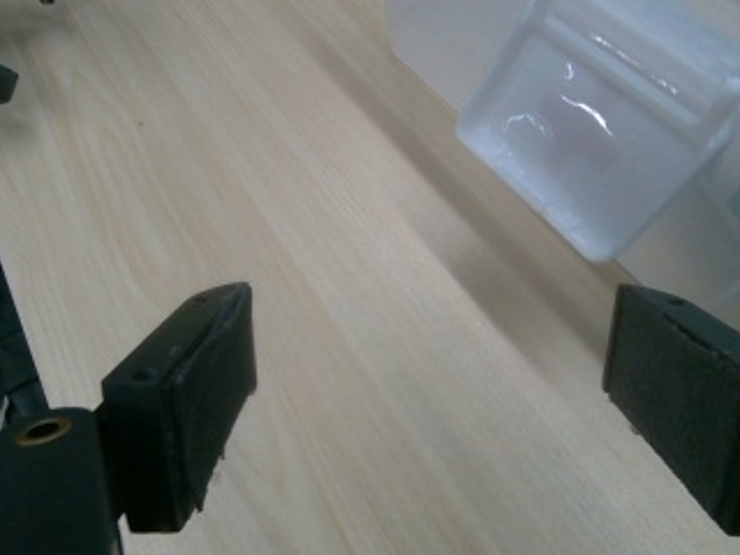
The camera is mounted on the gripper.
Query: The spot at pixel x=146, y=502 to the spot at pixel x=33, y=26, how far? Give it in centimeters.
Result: About 34.5 cm apart.
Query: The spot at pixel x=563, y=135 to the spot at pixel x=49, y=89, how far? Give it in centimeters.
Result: About 27.6 cm apart.
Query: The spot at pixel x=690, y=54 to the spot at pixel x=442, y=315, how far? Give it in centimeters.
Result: About 11.6 cm apart.
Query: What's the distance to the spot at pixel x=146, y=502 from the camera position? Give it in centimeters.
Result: 6.9 cm.
